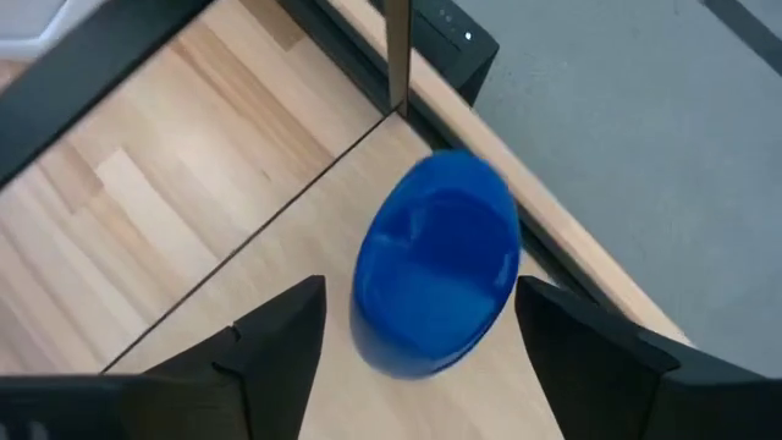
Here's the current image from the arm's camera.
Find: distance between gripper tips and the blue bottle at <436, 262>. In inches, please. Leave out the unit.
0.6
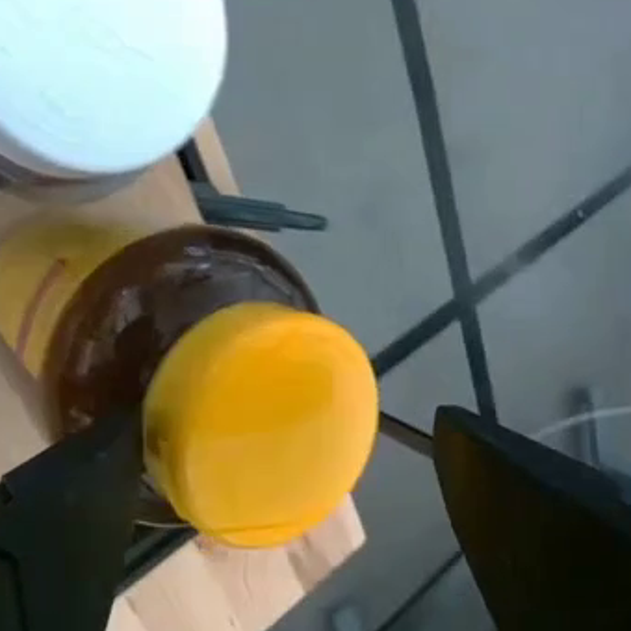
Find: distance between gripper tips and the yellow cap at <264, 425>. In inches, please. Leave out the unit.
0.3
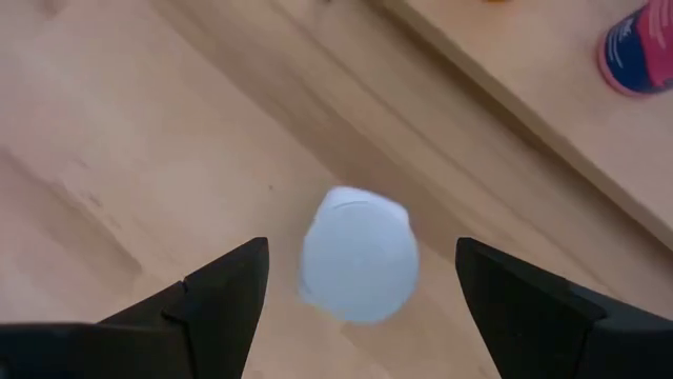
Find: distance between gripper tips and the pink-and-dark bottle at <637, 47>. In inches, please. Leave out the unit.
5.5
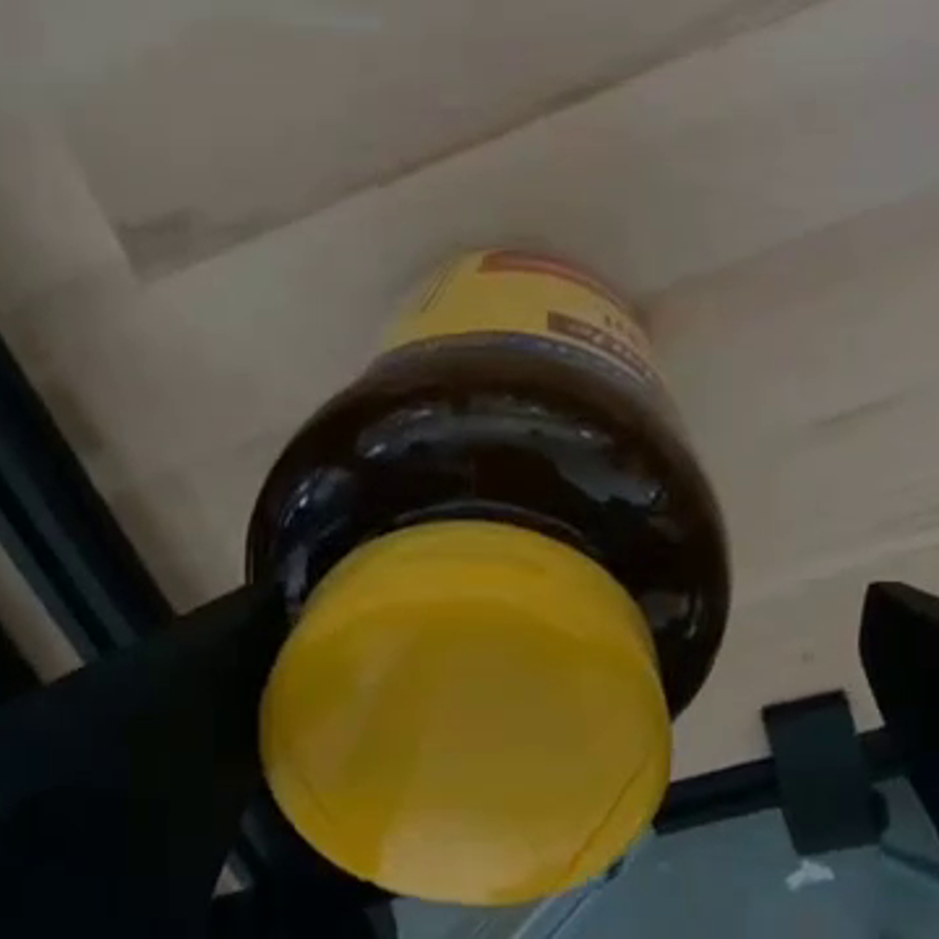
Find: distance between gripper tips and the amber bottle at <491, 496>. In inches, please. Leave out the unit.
0.8
